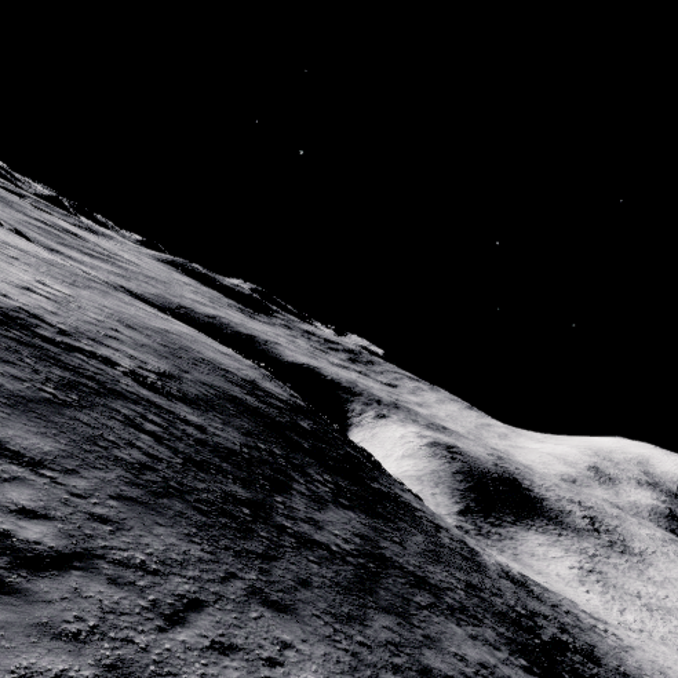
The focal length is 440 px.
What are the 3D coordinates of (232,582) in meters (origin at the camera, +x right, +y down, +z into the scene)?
(-2.38, 5.53, 9.69)

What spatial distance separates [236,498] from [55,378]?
6.55 m

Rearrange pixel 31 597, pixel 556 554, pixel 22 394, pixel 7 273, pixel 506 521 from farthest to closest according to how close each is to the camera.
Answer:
1. pixel 506 521
2. pixel 556 554
3. pixel 7 273
4. pixel 22 394
5. pixel 31 597

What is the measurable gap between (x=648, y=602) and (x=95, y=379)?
77097 mm

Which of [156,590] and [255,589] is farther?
[255,589]

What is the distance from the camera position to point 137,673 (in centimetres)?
625

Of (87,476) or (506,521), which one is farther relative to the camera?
(506,521)

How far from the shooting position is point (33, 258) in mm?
32167

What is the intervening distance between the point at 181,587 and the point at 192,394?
41.3 ft

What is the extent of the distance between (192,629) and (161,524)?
2988 millimetres

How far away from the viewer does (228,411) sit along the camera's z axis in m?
21.4

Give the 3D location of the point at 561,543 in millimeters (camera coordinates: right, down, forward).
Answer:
(39853, 36836, 73281)

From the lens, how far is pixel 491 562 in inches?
1130

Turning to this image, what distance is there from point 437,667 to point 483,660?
12.1ft

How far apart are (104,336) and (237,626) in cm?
1617

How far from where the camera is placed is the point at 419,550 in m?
20.7

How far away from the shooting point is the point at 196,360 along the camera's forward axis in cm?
2664

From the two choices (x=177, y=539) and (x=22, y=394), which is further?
(x=22, y=394)

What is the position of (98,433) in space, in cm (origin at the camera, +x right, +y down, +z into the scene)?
(-650, 266, 1232)

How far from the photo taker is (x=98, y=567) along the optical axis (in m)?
7.79

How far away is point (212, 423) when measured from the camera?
18626 millimetres

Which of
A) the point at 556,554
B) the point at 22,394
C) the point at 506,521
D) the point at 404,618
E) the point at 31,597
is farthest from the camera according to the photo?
the point at 506,521

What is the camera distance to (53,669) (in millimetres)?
5640
